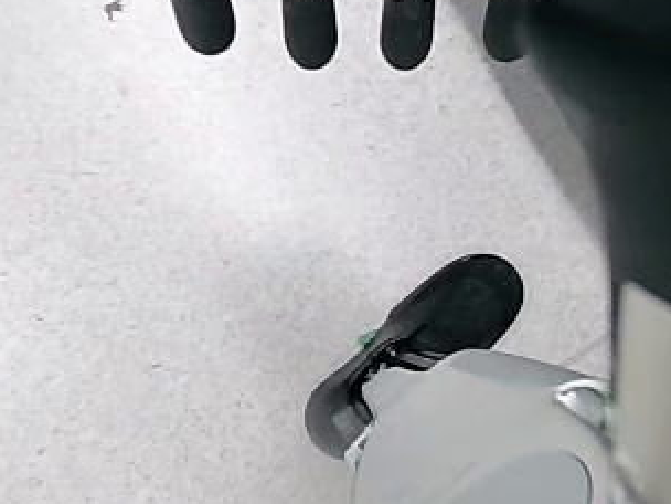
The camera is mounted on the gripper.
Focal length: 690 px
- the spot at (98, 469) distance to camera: 48.0 centimeters
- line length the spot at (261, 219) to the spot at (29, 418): 20.9 centimeters
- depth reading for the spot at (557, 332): 51.9 centimeters
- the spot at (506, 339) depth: 51.4 centimeters
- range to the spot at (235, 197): 52.0 centimeters
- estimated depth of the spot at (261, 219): 51.8 centimeters
